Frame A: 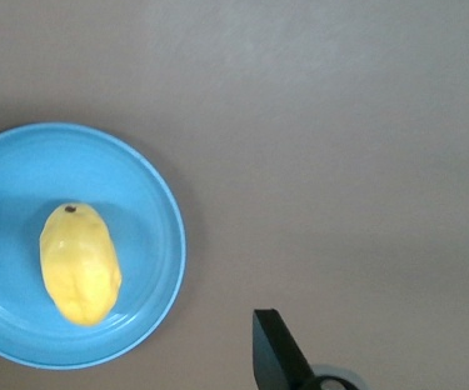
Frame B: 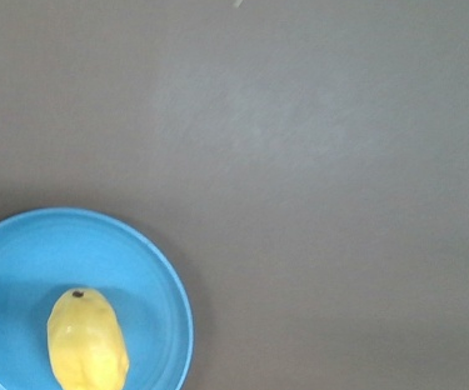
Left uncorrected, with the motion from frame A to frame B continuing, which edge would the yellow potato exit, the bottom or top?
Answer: bottom
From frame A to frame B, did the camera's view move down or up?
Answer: up
